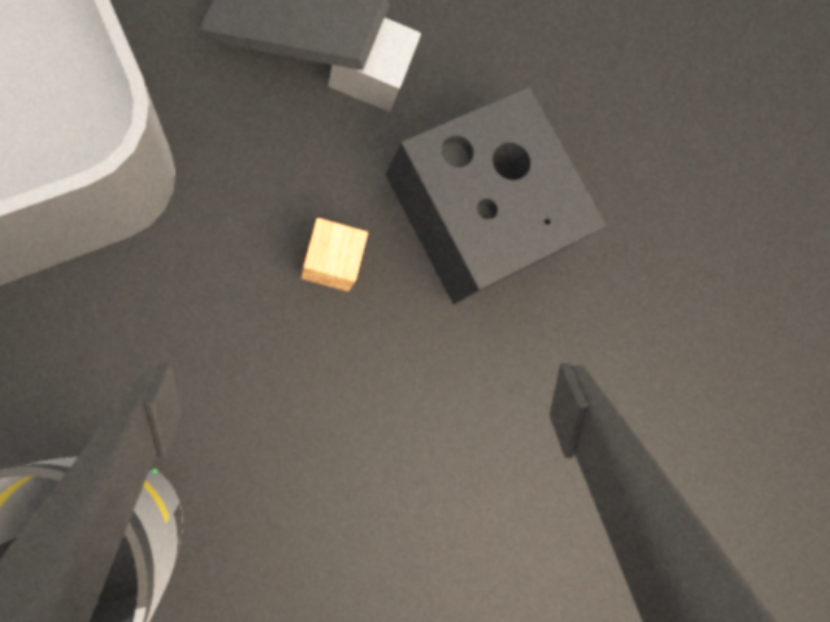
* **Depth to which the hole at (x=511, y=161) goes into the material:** 3 cm
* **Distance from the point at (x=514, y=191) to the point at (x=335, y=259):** 11 cm
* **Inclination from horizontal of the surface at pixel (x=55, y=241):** 90 deg
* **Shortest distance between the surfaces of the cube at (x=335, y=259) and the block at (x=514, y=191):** 4 cm
